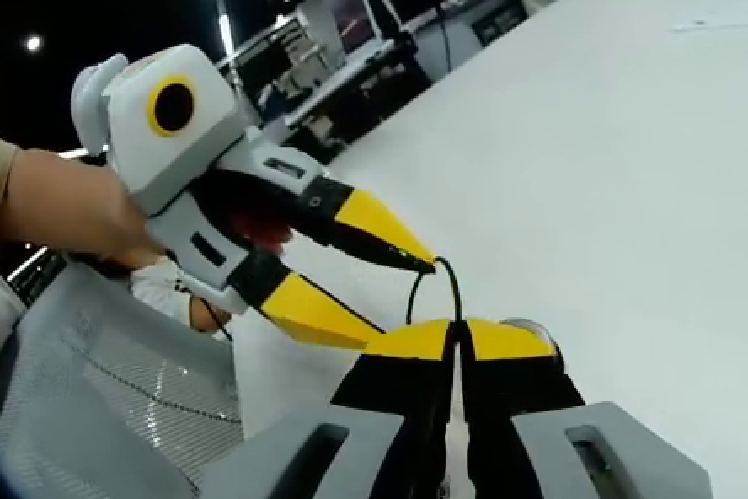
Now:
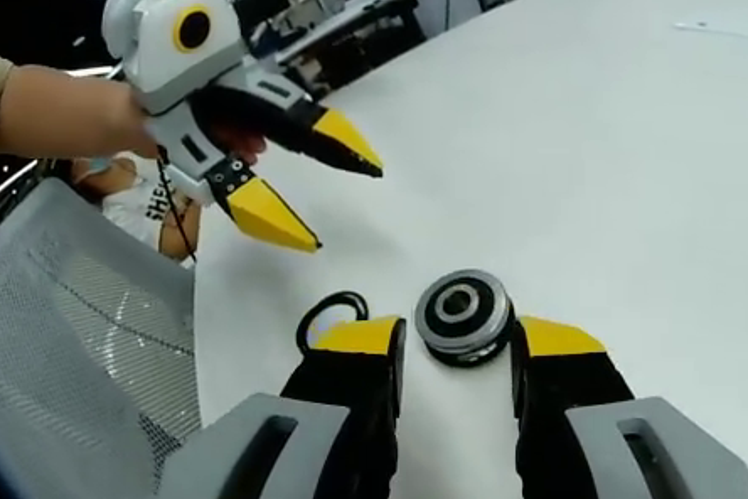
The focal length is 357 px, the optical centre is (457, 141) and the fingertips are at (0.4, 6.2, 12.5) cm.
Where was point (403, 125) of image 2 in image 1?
[421, 176]
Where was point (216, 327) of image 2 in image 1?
[263, 407]
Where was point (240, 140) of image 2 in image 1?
[260, 231]
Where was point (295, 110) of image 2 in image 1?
[312, 194]
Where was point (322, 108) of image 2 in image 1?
[345, 188]
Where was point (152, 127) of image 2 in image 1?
[153, 229]
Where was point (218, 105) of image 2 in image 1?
[225, 191]
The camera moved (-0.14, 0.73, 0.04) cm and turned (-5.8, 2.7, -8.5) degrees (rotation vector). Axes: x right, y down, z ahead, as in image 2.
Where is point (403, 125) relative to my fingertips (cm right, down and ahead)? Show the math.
In image 1: (421, 176)
Lens distortion: small
Without the rotation = (421, 176) rotated by (5.8, -2.7, 8.5) degrees = (402, 133)
Parallax in y = 133 - 125 = 8 px, too small to triangulate
Depth ≈ 37.4 cm
Right of the camera = (x - centre x) × depth / focal length = (403 - 457) × 37.4 / 357 = -5.7 cm
Down from the camera = (y - centre y) × depth / focal length = (125 - 141) × 37.4 / 357 = -1.7 cm
Offset = (right, down, depth) - fingertips = (-5.7, -1.7, 37.4) - (0.4, 6.2, 12.5) = (-6.1, -7.9, 24.9) cm
Is that point where the fingertips would close? no
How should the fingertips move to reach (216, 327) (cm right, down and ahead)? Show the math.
In image 1: (263, 407)
Lens distortion: too large to triangulate
Depth ≈ 18.8 cm
Right of the camera ≈ -17.4 cm
Down from the camera ≈ 13.5 cm
Offset = (right, down, depth) - fingertips = (-17.4, 13.5, 18.8) - (0.4, 6.2, 12.5) = (-17.8, 7.3, 6.3) cm
Is that point where the fingertips would close? no
